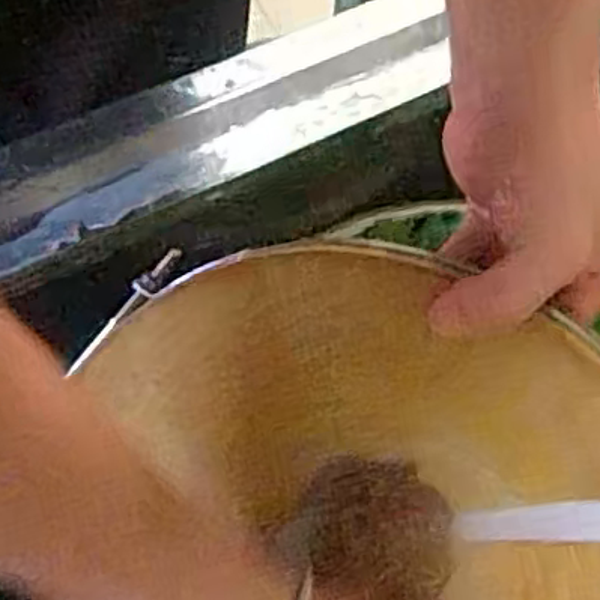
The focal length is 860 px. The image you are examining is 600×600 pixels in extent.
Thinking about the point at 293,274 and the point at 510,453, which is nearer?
the point at 510,453

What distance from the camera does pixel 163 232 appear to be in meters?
0.512

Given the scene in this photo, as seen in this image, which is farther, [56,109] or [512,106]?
[56,109]

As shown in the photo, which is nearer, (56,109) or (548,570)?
(548,570)

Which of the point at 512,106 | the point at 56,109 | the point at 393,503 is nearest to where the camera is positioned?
the point at 512,106

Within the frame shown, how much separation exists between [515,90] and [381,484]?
0.173 meters

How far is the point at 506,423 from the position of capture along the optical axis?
1.169ft

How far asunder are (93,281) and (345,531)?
21.3 cm

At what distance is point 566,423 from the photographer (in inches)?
13.53

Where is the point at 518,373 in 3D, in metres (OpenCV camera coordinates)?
(0.091, 0.031, 0.354)

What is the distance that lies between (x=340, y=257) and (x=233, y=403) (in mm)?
82

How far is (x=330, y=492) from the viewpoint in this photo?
380 mm

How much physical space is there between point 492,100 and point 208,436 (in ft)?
0.624

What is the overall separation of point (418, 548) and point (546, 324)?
0.111 meters

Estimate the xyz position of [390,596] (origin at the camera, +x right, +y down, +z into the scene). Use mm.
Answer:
(40, 131, 371)

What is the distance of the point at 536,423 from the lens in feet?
1.149

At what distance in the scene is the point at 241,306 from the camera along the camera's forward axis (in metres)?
0.399

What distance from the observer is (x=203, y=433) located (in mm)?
393

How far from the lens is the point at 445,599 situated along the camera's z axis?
366 millimetres

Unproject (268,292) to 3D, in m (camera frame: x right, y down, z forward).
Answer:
(-0.014, -0.003, 0.396)

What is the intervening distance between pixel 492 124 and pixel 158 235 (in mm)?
233

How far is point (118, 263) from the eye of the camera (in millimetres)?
503

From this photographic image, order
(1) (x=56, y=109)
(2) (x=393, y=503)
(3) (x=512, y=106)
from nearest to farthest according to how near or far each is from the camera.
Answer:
(3) (x=512, y=106) → (2) (x=393, y=503) → (1) (x=56, y=109)
